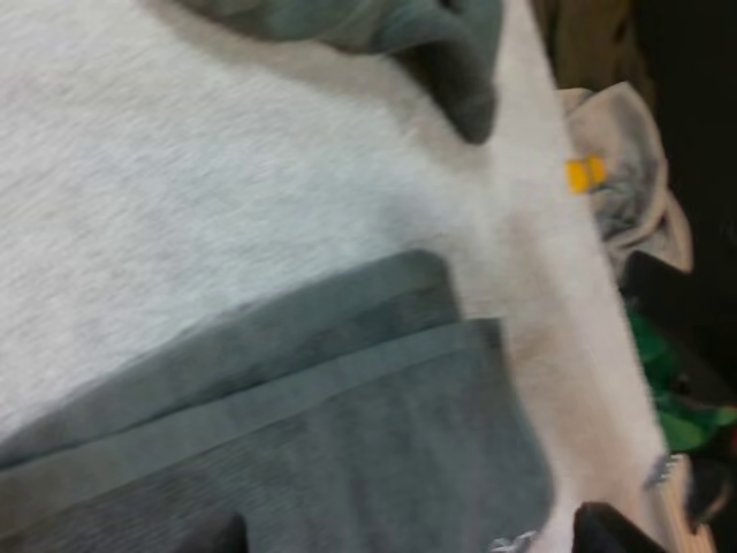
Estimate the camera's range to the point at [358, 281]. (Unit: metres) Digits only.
0.308
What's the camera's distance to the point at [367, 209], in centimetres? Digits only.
33.5
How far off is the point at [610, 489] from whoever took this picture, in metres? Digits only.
0.456
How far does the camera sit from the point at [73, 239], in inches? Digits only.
7.9
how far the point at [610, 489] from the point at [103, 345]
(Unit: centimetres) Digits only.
36.2
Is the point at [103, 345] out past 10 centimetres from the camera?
yes
